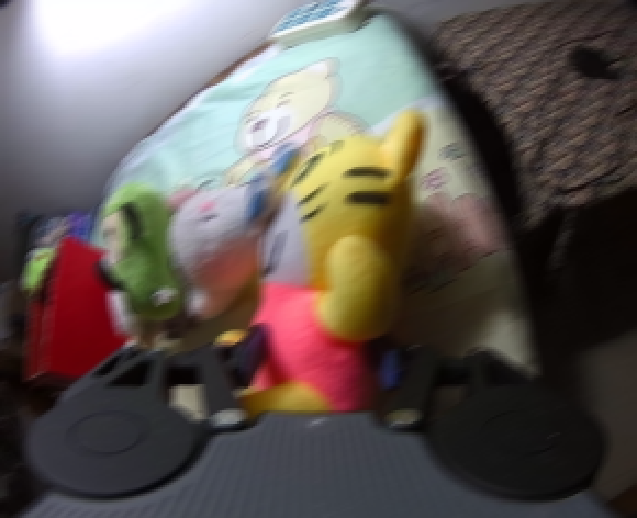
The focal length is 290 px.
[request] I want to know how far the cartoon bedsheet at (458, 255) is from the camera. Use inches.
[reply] The distance from the camera to the cartoon bedsheet at (458, 255) is 7.1 inches.
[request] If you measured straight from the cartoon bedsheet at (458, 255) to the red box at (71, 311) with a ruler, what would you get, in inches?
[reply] The actual distance between the cartoon bedsheet at (458, 255) and the red box at (71, 311) is close to 17.1 inches.
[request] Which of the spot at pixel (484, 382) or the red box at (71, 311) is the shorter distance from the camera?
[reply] In this photo, of the spot at pixel (484, 382) and the red box at (71, 311), the one closer to the camera is the spot at pixel (484, 382).
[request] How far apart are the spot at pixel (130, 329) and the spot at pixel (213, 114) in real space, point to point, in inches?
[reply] As the crow flies, the spot at pixel (130, 329) to the spot at pixel (213, 114) is 14.2 inches.
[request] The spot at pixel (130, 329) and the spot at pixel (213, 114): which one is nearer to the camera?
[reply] Looking at the spot at pixel (130, 329) and the spot at pixel (213, 114), the camera sits closer to the spot at pixel (130, 329).
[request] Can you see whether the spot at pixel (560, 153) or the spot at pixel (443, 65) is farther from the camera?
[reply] Of the spot at pixel (560, 153) and the spot at pixel (443, 65), the more remote from the camera is the spot at pixel (443, 65).
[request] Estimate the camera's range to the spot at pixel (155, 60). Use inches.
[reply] The camera is separated from the spot at pixel (155, 60) by 18.2 inches.
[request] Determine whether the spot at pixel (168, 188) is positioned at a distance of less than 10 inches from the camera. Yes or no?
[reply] no
